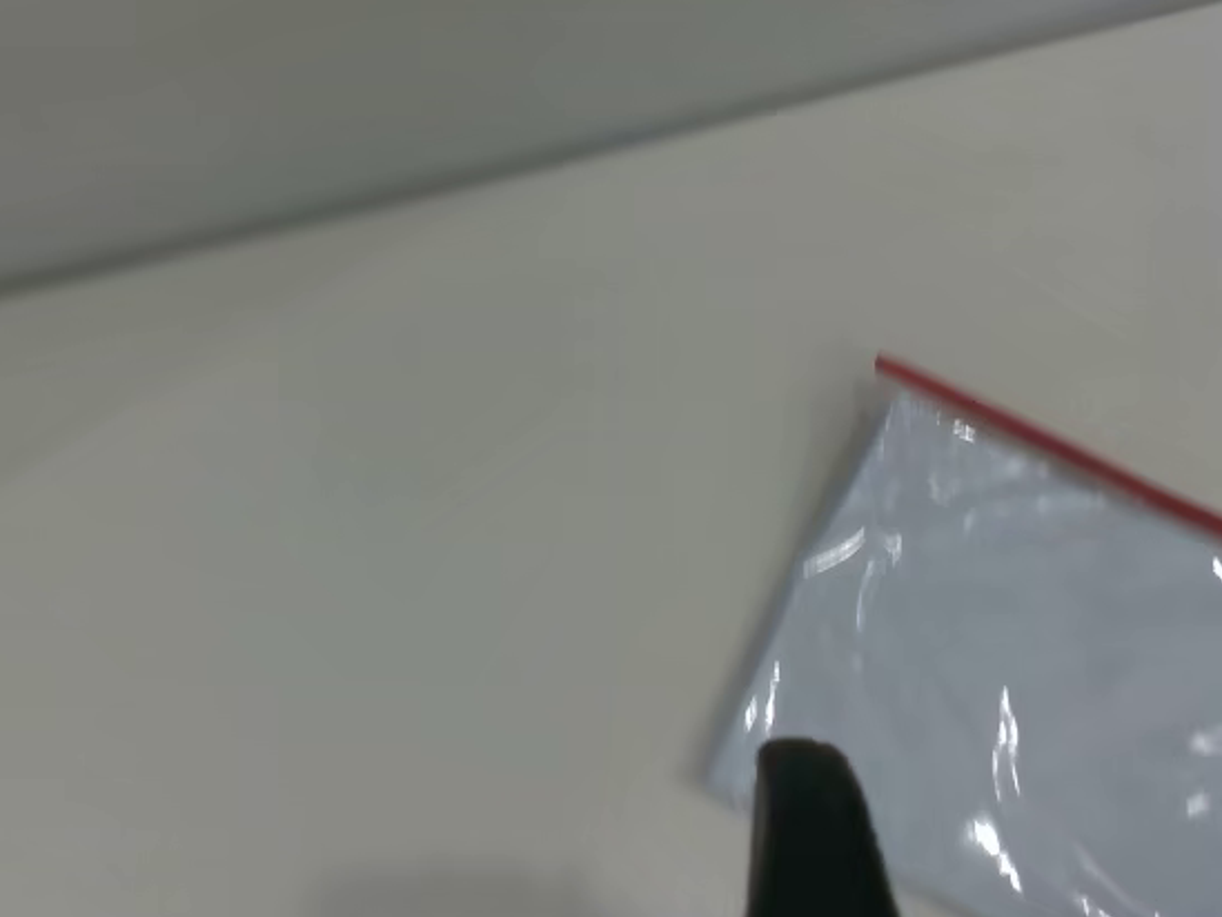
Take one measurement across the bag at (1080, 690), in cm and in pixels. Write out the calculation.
Actual size ≈ 23.1 cm
Endpoints: (975, 915), (1172, 494)
Size in pixels = √((1172 − 975)² + (915 − 494)²) = 465 px
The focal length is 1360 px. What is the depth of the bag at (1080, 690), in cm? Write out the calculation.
Distance = focal length × actual size ÷ size in pixels = 1360 × 23.1 ÷ 465 = 67.6 cm
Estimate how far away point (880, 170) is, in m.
0.731
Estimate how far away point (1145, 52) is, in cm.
75.6
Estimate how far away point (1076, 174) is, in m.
0.733
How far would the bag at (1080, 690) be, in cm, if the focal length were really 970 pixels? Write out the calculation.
Distance = focal length × actual size ÷ size in pixels = 970 × 23.1 ÷ 465 = 48.2 cm
